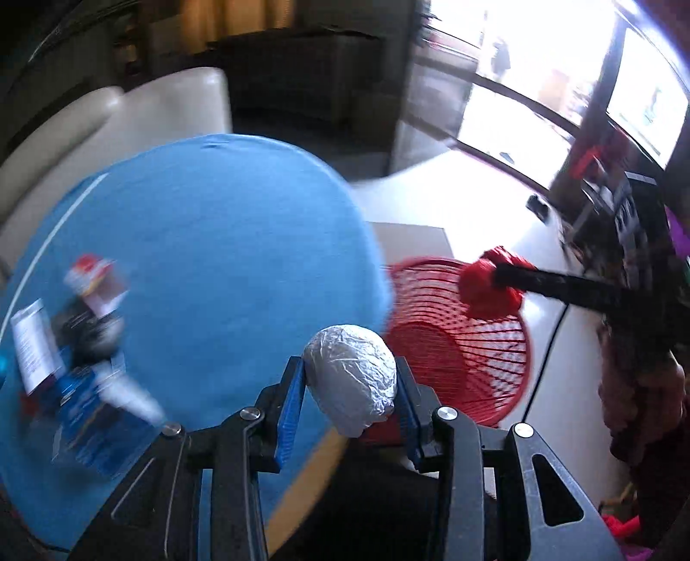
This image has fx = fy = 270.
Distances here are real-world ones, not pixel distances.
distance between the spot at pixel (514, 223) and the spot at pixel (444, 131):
82.1 cm
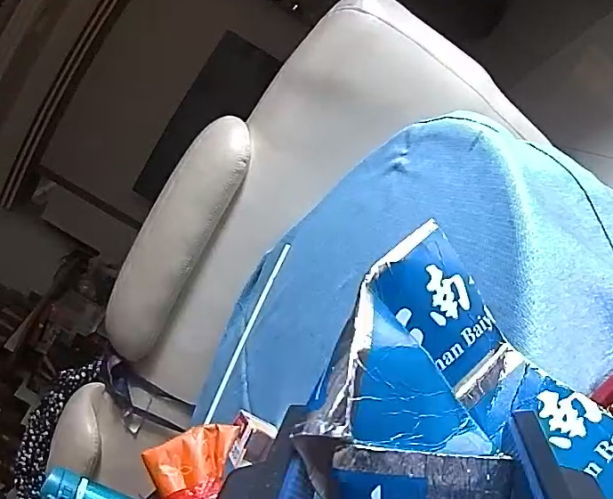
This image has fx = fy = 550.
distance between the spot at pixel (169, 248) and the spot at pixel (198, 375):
29.3 cm
